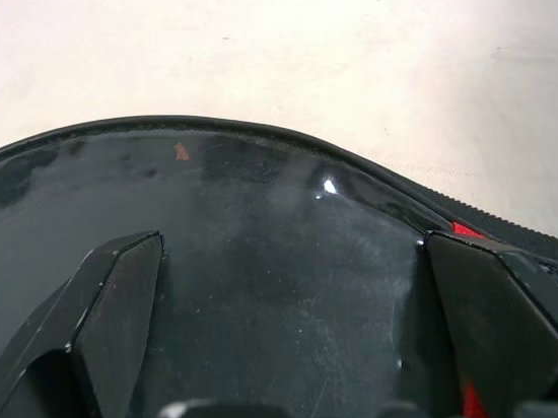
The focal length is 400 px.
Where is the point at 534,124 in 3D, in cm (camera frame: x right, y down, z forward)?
(8.5, -2.8, 13.6)

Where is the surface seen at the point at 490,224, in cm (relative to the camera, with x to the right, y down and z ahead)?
(5.6, 0.4, 10.8)

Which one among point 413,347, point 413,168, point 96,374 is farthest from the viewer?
point 413,168

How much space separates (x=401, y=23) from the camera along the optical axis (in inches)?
6.64

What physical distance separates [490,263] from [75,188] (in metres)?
0.109

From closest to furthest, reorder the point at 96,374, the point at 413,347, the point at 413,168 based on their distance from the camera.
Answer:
the point at 96,374 → the point at 413,347 → the point at 413,168

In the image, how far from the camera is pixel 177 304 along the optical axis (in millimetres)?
97

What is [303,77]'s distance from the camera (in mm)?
152

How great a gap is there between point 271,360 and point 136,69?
127 millimetres

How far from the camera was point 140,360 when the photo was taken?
0.085 m

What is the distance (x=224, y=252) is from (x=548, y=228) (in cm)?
9.1

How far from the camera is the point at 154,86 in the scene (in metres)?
0.153

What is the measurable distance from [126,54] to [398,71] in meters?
0.110

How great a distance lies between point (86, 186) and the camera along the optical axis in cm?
11.6

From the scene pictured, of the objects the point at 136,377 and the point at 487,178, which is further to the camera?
the point at 487,178

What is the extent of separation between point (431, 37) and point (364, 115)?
56mm

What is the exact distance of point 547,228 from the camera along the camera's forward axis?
11.5cm

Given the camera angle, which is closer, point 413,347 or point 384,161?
point 413,347

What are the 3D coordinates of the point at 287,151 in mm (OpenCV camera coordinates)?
(2, -17, 117)

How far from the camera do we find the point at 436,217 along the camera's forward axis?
0.344ft

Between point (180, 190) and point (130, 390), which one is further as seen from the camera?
point (180, 190)

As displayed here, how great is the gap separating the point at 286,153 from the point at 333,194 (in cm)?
1.8

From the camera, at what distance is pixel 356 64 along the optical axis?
0.155 metres
